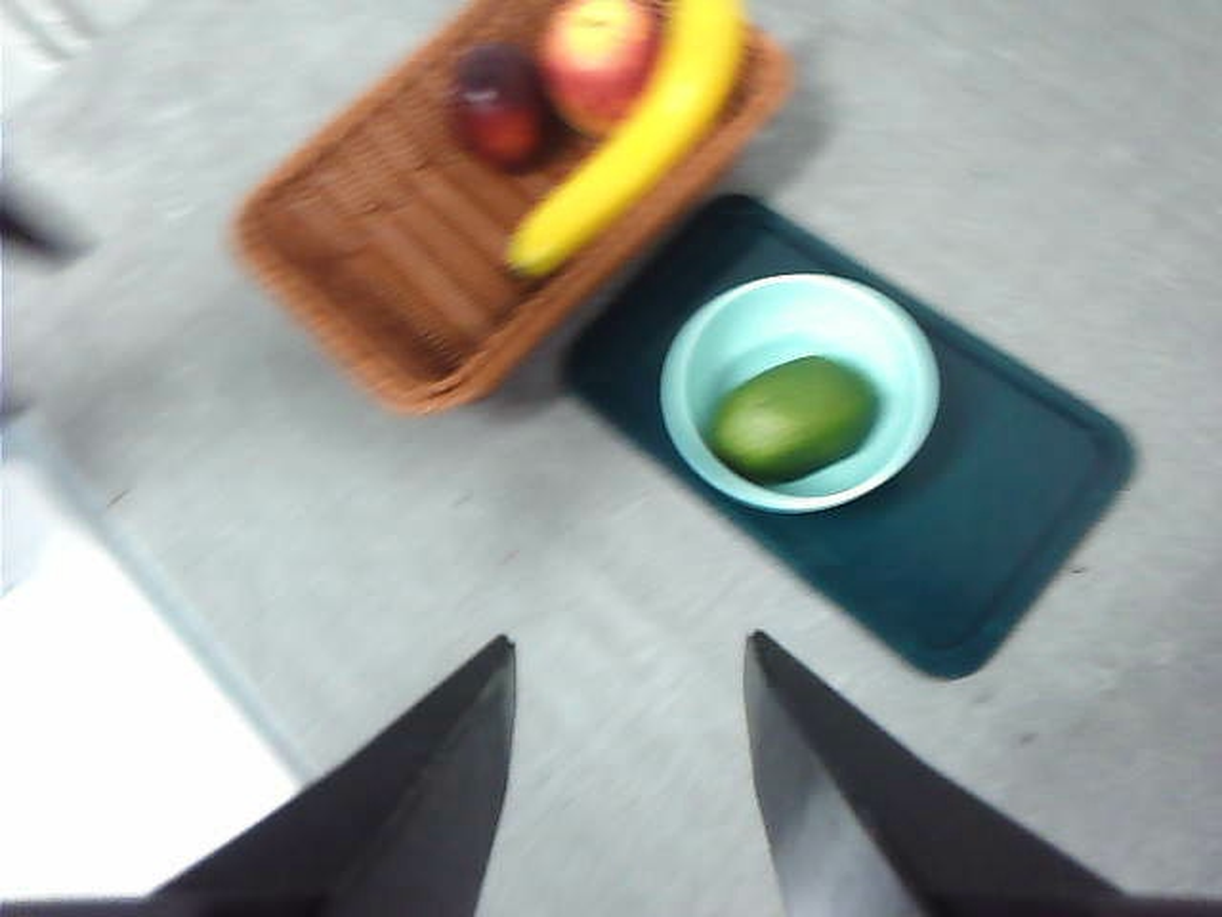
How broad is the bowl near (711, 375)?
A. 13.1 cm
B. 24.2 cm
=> A
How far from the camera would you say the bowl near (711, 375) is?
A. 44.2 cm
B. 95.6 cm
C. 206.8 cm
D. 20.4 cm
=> A
